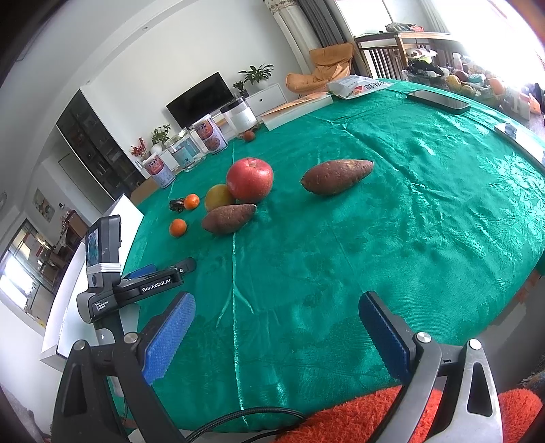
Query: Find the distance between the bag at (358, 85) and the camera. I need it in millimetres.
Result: 428 mm.
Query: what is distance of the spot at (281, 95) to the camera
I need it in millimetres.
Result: 2374 mm.
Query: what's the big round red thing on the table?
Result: it looks like a pomegranate or a large red apple.
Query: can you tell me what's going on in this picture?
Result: a robot gripper is over a table with a shiny green cover, with some fruits and sweet potato-like items on it and jars, a monitor and an orange-brown chair further back.
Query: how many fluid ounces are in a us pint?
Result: there are 16 us fluid ounces in a us pint.
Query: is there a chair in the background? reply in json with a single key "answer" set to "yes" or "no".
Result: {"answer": "yes"}
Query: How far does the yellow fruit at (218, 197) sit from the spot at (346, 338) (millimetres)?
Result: 252 mm.
